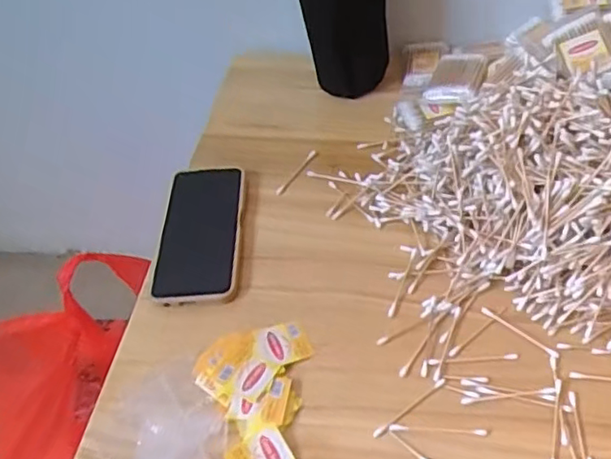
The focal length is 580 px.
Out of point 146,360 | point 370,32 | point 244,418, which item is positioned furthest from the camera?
point 370,32

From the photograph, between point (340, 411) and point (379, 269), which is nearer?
point (340, 411)

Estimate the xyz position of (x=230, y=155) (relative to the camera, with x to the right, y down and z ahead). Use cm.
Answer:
(-8.3, -8.2, 65.8)

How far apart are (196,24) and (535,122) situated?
1245 millimetres

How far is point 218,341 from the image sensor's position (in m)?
0.50

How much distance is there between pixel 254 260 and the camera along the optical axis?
56.0 cm

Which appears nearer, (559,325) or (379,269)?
(559,325)

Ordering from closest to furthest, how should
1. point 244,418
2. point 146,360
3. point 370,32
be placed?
point 244,418 → point 146,360 → point 370,32

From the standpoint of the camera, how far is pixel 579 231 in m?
0.48

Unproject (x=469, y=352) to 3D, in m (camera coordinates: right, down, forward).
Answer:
(0.134, 0.101, 0.473)

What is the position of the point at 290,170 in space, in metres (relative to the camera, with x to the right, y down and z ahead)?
(-0.016, -0.064, 0.636)

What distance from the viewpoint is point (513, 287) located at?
0.50 m

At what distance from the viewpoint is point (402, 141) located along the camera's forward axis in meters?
0.63

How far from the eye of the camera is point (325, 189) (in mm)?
613

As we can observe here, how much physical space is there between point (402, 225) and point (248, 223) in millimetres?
153

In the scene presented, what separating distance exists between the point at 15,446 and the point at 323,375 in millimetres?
508

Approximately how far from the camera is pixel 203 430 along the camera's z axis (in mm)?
447

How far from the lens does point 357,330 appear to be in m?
0.50

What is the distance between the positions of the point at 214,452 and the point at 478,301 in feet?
0.81

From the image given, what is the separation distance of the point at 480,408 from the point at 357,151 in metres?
0.31

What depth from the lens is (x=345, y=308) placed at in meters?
0.51

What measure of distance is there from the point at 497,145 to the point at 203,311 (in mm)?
296
